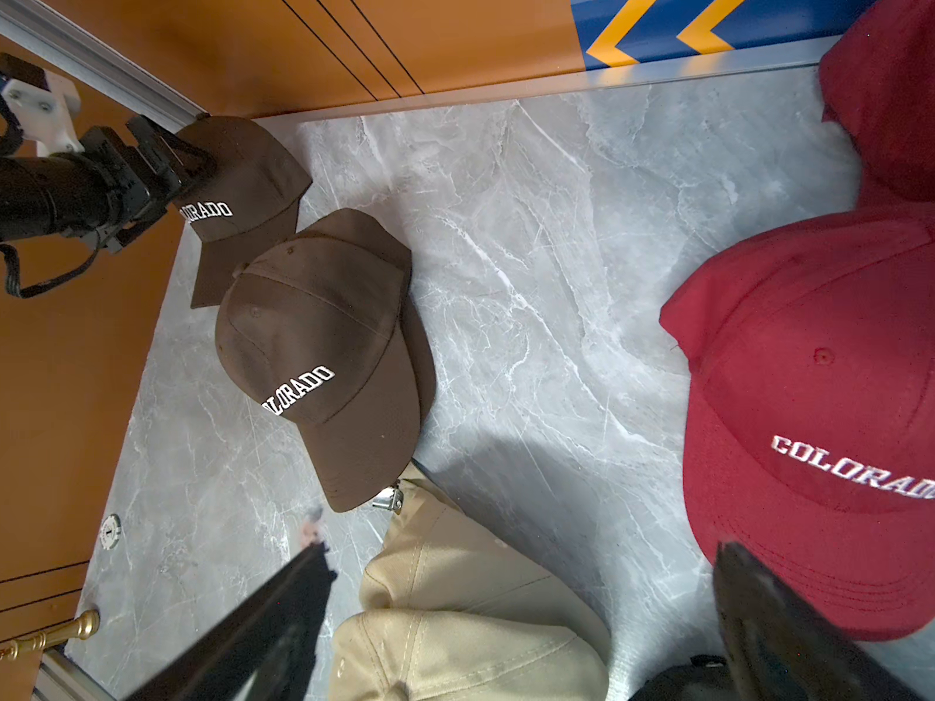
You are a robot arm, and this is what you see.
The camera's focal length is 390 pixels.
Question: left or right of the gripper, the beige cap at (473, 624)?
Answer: left

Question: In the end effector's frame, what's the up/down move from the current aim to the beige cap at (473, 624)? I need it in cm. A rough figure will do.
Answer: down: 14 centimeters

